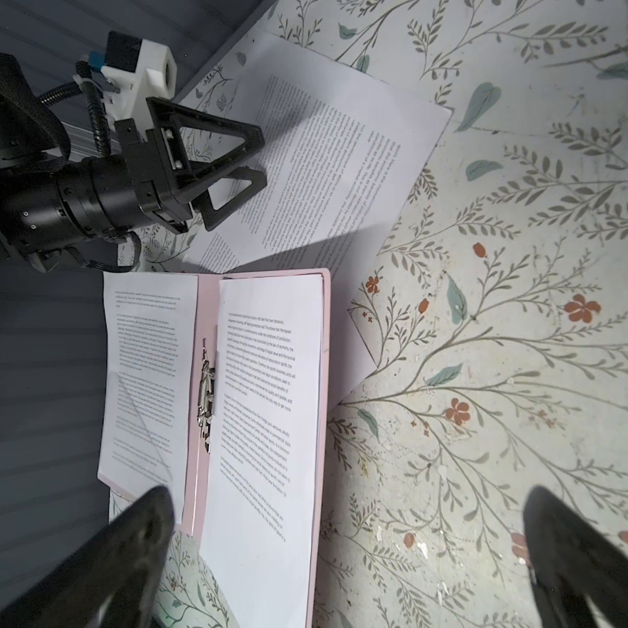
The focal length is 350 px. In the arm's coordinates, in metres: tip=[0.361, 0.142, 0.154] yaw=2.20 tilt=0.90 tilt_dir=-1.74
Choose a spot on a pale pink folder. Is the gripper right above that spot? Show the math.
Pale pink folder: at (209, 295)
Spot straight below the gripper: (513, 425)
Error right in the image ≈ -0.290 m
Error up in the image ≈ 0.098 m
Image right, in the arm's axes = (cos(yaw), sin(yaw)) = (cos(2.20), sin(2.20)) = (-0.589, 0.808)
Image up, in the arm's axes = (-sin(yaw), cos(yaw)) = (-0.808, -0.589)
Move = error right × image right + error up × image up = -0.290 × (-0.589, 0.808) + 0.098 × (-0.808, -0.589) = (0.092, -0.292) m
New position = tip + move = (0.361, 0.142) + (0.092, -0.292) = (0.453, -0.150) m
Length of the move = √(0.092² + (-0.292)²) = 0.306 m
Lined up (within 0.02 m)? 0.306 ≥ 0.02, so no
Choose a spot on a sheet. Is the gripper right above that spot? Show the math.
Sheet: at (265, 422)
Spot straight below the gripper: (513, 425)
Error right in the image ≈ -0.188 m
Error up in the image ≈ -0.013 m
Image right, in the arm's axes = (cos(yaw), sin(yaw)) = (cos(2.20), sin(2.20)) = (-0.589, 0.808)
Image up, in the arm's axes = (-sin(yaw), cos(yaw)) = (-0.808, -0.589)
Move = error right × image right + error up × image up = -0.188 × (-0.589, 0.808) + (-0.013) × (-0.808, -0.589) = (0.121, -0.144) m
New position = tip + move = (0.361, 0.142) + (0.121, -0.144) = (0.482, -0.002) m
Length of the move = √(0.121² + (-0.144)²) = 0.188 m
Lined up (within 0.02 m)? 0.188 ≥ 0.02, so no
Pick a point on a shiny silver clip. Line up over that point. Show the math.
Shiny silver clip: at (205, 395)
Spot straight below the gripper: (513, 425)
Error right in the image ≈ -0.302 m
Error up in the image ≈ 0.000 m
Image right, in the arm's axes = (cos(yaw), sin(yaw)) = (cos(2.20), sin(2.20)) = (-0.589, 0.808)
Image up, in the arm's axes = (-sin(yaw), cos(yaw)) = (-0.808, -0.589)
Move = error right × image right + error up × image up = -0.302 × (-0.589, 0.808) + 0.000 × (-0.808, -0.589) = (0.178, -0.244) m
New position = tip + move = (0.361, 0.142) + (0.178, -0.244) = (0.539, -0.102) m
Length of the move = √(0.178² + (-0.244)²) = 0.302 m
Lined up before moving (within 0.02 m)? 0.302 ≥ 0.02, so no
